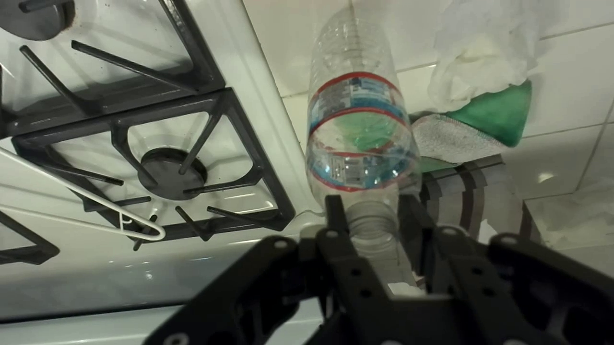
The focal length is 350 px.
> Figure out whether the spot at [464, 170] or the spot at [2, 311] is nearer the camera.
The spot at [464, 170].
> What's the distance from my viewpoint to the green cloth @ [499, 115]? Give it in centimetres.
33.2cm.
> I need to know which is nearer the camera, the spot at [223, 90] or the spot at [174, 248].
The spot at [223, 90].
> From this vantage point, how far off is the spot at [497, 185]? Give it in centimetres.
33.7cm.
> How far apart, point to point, are the spot at [2, 311] and the green cloth @ [499, 115]? Give it in centimetres.
107.9cm.
> How far does the camera sit from the spot at [147, 15]? Give it in centimetres.
31.2cm.
